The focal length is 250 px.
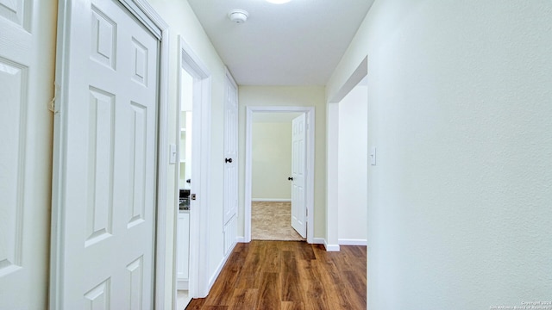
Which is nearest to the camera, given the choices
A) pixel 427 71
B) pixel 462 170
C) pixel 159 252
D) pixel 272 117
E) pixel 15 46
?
pixel 15 46

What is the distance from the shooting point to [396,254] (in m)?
1.39

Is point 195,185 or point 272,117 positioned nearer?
point 195,185

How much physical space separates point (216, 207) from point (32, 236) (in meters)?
1.92

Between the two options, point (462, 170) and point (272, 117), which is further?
point (272, 117)

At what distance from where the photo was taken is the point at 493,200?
737mm

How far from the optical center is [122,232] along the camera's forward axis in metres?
1.10

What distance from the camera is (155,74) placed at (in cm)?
137

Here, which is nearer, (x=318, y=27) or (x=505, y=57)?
(x=505, y=57)

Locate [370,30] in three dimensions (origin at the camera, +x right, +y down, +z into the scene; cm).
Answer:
(68, -90, 183)

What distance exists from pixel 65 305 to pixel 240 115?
10.4 ft

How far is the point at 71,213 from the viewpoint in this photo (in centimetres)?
82

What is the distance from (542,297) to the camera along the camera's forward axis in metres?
0.61

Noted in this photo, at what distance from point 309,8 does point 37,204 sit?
6.17 feet

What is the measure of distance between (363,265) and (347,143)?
5.38ft

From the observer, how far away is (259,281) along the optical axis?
255 cm

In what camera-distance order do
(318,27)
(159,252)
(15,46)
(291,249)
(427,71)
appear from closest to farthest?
(15,46)
(427,71)
(159,252)
(318,27)
(291,249)

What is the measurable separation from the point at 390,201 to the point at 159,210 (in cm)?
131

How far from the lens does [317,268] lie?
2908mm

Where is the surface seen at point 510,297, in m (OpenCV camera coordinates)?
(0.64, 0.39, 0.69)

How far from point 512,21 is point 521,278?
682 millimetres

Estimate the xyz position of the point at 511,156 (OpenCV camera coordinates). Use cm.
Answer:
(63, 0, 68)

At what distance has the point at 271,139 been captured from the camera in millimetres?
7758
